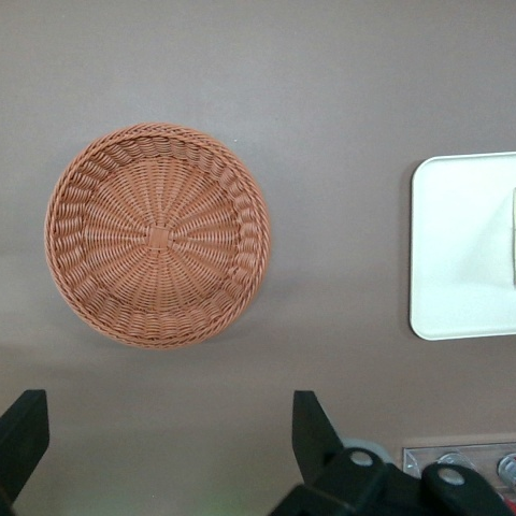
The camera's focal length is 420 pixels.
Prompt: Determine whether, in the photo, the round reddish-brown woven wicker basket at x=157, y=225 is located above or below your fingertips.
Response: Above.

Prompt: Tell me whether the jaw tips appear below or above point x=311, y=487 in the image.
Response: Above.

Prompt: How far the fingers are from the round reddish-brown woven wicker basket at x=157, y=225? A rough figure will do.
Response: About 43 centimeters.

